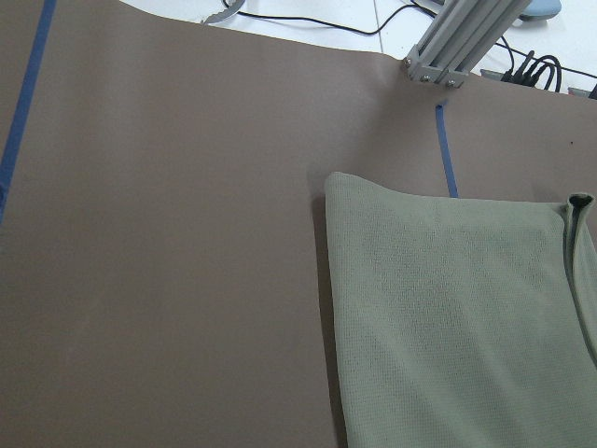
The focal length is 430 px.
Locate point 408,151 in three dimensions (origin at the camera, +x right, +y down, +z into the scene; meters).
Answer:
(0.113, -0.077, 0.449)

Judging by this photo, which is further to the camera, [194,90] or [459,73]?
[459,73]

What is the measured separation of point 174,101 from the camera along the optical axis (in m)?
0.396

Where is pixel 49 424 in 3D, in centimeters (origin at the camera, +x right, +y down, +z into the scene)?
(-15.8, 12.6, 27.5)

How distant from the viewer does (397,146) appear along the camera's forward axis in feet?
1.472

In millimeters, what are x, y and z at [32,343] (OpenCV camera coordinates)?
(-179, 78, 289)

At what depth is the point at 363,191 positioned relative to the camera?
1.341 feet

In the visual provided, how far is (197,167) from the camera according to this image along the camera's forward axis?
0.376 metres

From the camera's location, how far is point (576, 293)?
0.434 meters

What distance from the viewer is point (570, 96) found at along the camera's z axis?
56.6 centimetres

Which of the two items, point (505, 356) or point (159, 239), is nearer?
point (159, 239)

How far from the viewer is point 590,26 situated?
847 millimetres

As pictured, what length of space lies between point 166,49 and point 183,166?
0.426ft

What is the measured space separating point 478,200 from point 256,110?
243mm

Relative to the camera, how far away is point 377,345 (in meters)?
0.352

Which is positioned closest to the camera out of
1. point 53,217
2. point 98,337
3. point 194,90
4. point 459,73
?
point 98,337

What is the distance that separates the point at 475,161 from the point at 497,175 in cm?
2.9

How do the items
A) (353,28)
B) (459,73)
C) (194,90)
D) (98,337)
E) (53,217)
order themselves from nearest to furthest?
1. (98,337)
2. (53,217)
3. (194,90)
4. (459,73)
5. (353,28)

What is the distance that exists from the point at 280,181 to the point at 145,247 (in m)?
0.130

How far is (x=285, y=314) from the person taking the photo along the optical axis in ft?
1.133

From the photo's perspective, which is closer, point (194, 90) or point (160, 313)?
point (160, 313)

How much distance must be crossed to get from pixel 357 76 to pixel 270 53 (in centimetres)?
9.7

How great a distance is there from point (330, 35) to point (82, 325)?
1.724ft
